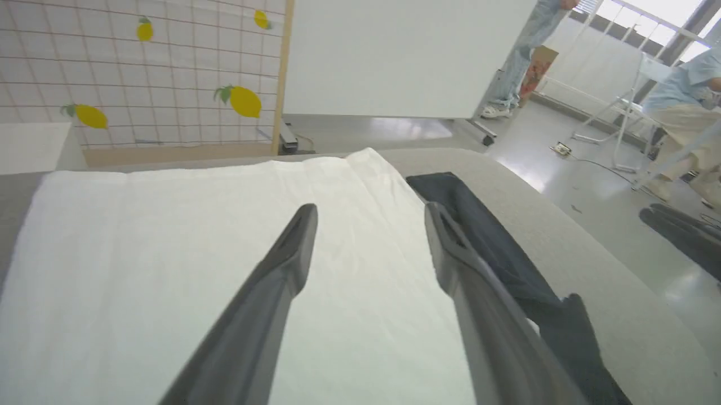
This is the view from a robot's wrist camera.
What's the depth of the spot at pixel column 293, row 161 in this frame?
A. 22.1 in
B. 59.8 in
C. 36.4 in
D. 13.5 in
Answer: D.
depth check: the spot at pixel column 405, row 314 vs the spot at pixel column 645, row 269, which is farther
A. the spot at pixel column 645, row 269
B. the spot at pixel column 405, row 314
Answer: A.
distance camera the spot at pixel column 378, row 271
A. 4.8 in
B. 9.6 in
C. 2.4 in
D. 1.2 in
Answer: B.
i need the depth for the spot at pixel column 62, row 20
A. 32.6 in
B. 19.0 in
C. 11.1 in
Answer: B.
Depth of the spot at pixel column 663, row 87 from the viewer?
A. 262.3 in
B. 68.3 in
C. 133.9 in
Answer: B.
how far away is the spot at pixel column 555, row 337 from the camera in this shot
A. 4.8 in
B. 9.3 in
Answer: B.
